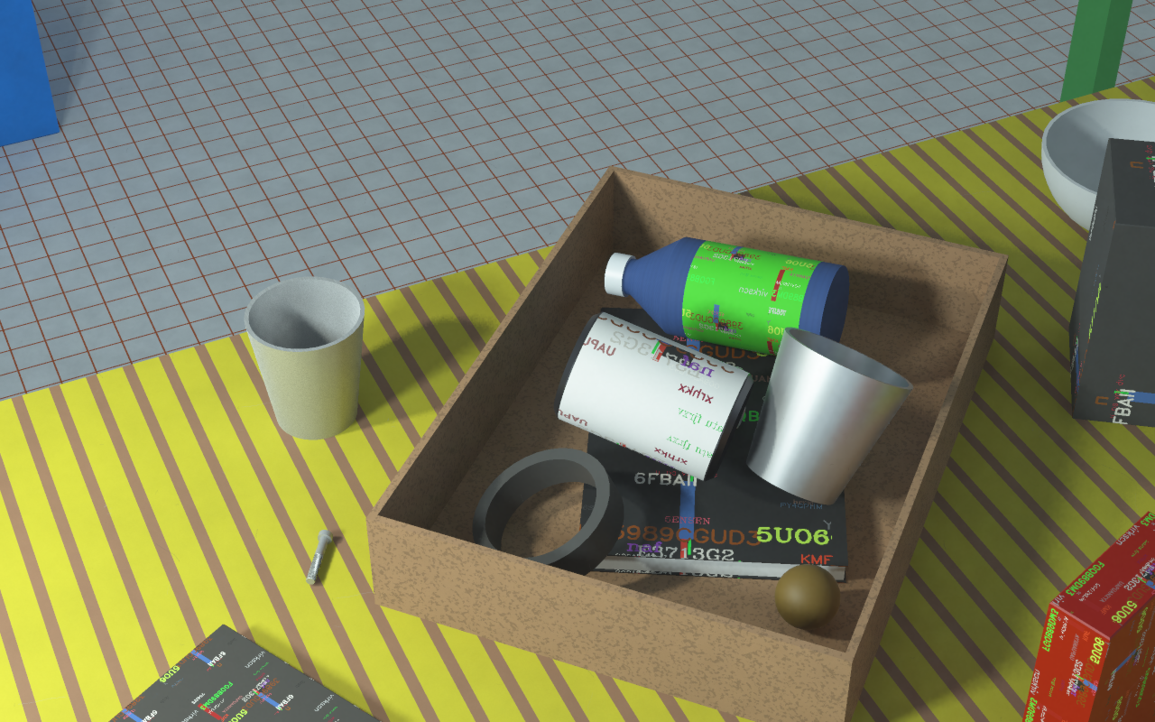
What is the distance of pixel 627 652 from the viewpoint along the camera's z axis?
1.11 meters

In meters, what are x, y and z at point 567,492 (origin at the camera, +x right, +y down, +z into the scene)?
(-0.007, 0.087, 1.248)

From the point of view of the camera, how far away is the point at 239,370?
1349 mm

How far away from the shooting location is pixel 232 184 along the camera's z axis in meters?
2.85

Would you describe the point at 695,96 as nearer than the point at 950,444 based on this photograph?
No

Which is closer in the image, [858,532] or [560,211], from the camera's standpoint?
[858,532]

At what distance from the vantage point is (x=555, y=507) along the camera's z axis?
1237 millimetres

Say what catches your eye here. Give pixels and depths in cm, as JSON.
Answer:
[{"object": "cup", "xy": [821, 415], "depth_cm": 115.6}]

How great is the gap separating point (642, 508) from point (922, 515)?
178 mm

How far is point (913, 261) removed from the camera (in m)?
1.35

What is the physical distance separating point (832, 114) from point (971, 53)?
1.007ft

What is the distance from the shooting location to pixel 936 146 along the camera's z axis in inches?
61.47

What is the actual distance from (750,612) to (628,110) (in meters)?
1.91

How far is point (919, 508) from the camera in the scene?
3.850 feet

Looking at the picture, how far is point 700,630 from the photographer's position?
107.4 cm

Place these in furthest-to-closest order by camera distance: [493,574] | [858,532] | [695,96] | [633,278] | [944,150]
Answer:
[695,96], [944,150], [633,278], [858,532], [493,574]

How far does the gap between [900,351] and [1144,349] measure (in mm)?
177

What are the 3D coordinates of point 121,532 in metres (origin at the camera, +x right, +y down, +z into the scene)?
(-0.296, 0.111, 1.226)
